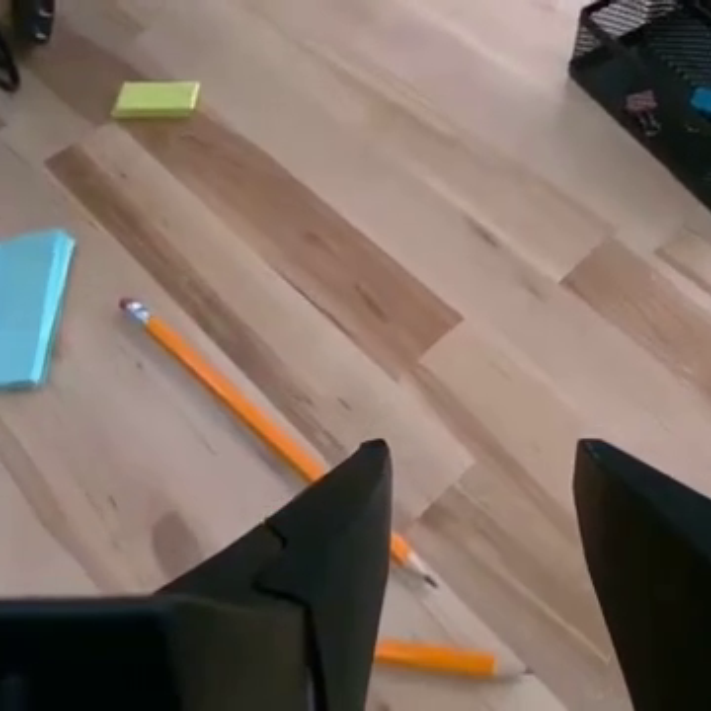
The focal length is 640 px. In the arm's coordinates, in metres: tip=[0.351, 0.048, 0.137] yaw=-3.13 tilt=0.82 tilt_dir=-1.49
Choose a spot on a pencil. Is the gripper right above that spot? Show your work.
Pencil: pixel (263, 425)
Going straight down, the gripper lands at: (490, 578)
Gap right in the picture ≈ -0.092 m
Gap up in the picture ≈ 0.061 m
Picture right, in the arm's axes = (cos(yaw), sin(yaw)) = (cos(-3.13), sin(-3.13)) = (-1.000, -0.012)
Picture up, in the arm's axes = (-sin(yaw), cos(yaw)) = (0.012, -1.000)
Move = gap right * picture right + gap up * picture up = -0.092 * (-1.000, -0.012) + 0.061 * (0.012, -1.000) = (0.093, -0.060) m
New position = tip + move = (0.351, 0.048) + (0.093, -0.060) = (0.444, -0.012) m
Length of the move = sqrt(0.093^2 + (-0.060)^2) = 0.111 m
Lined up (within 0.02 m)? 0.111 >= 0.02, so no
